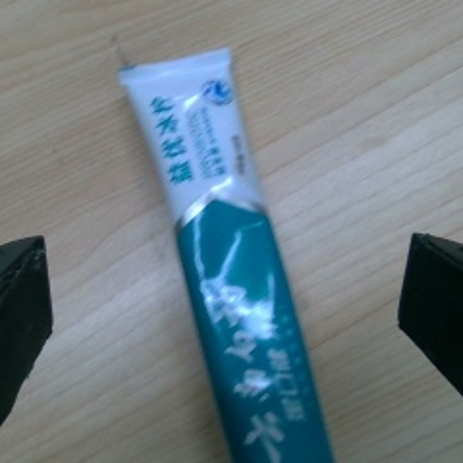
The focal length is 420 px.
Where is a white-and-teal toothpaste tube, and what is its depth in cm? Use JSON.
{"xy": [182, 89], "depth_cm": 16.4}
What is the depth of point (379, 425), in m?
0.141
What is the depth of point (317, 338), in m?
0.151
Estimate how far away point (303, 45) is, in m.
0.177
